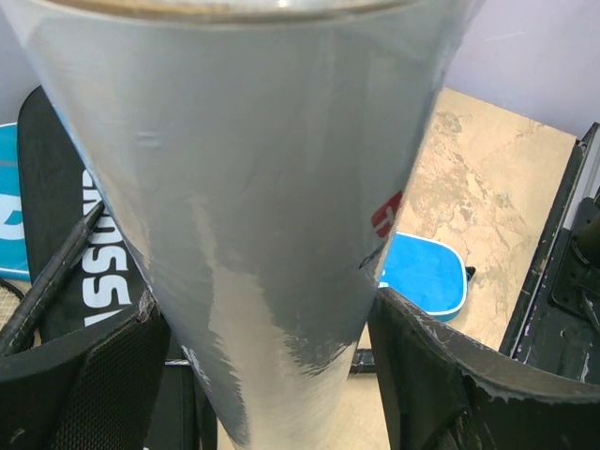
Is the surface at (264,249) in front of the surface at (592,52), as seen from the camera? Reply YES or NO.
YES
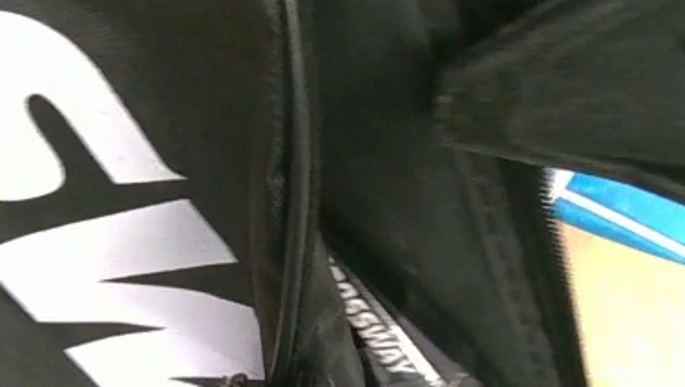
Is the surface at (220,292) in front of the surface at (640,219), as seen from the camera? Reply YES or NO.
YES
